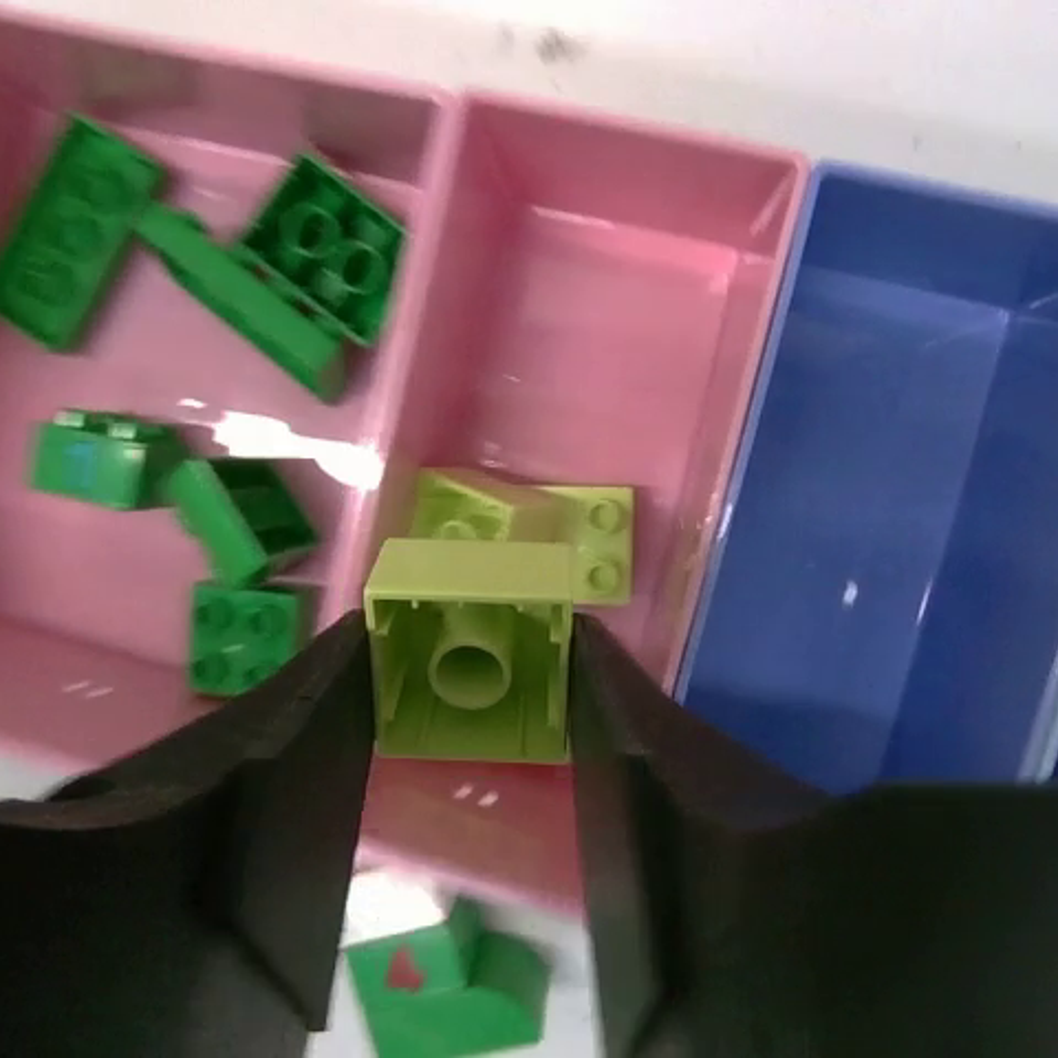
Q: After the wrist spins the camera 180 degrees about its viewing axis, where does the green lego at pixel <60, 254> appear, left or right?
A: right
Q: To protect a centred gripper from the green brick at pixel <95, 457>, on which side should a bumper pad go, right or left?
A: left
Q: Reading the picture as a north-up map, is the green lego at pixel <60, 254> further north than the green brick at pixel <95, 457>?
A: yes
